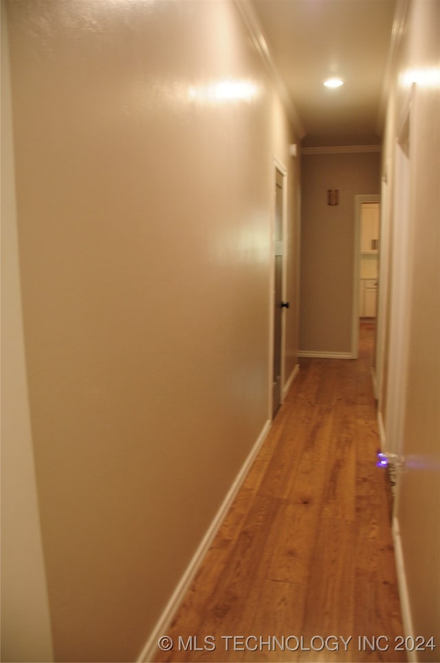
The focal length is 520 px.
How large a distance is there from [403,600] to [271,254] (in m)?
2.67

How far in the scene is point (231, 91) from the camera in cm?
273

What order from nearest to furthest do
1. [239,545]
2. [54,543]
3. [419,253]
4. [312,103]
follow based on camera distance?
[54,543]
[419,253]
[239,545]
[312,103]

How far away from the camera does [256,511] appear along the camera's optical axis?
9.50 ft

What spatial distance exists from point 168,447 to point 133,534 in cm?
36

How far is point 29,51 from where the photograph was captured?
3.50 ft

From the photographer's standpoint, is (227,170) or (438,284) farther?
(227,170)

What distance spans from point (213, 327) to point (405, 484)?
1.08m

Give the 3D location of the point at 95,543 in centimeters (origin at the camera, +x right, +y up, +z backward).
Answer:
(-33, -56, -138)

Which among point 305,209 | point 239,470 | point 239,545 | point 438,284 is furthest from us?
point 305,209

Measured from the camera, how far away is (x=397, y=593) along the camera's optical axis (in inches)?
85.9

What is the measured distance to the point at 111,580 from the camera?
4.85ft

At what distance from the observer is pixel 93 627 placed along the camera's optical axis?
1.38 m

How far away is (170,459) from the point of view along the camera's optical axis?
6.35 feet

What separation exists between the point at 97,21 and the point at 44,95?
0.35 meters

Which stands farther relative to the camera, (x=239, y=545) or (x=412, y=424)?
(x=239, y=545)

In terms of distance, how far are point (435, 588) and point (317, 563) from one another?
1124 millimetres

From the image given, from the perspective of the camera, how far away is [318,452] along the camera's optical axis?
3.79 metres

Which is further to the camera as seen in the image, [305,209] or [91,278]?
[305,209]

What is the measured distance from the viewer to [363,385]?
18.6ft

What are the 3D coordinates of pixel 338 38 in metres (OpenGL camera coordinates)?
(0.79, 1.97, -3.51)

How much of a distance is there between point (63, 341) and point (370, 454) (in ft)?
9.93

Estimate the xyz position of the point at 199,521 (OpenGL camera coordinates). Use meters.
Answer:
(-0.09, -0.85, -2.35)
